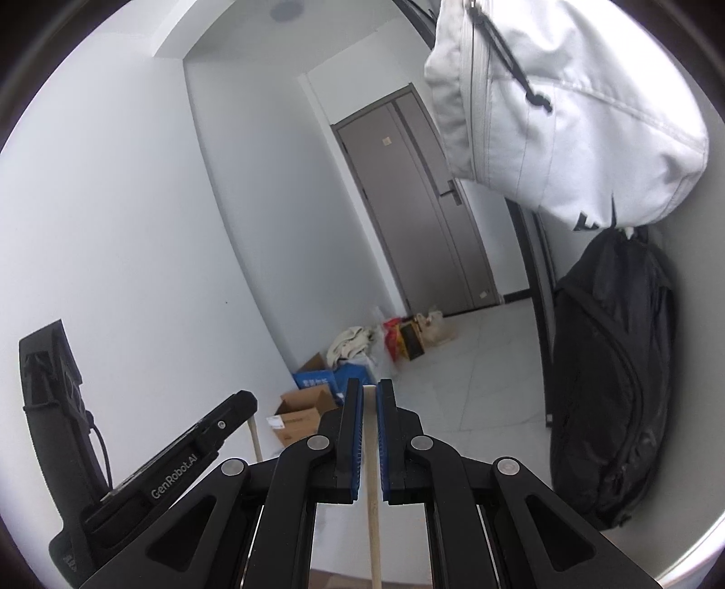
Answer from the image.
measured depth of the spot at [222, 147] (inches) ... 46.6
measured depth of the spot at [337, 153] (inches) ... 86.2
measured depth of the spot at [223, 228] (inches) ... 44.6
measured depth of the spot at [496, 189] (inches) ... 7.9
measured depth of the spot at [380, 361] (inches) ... 60.2
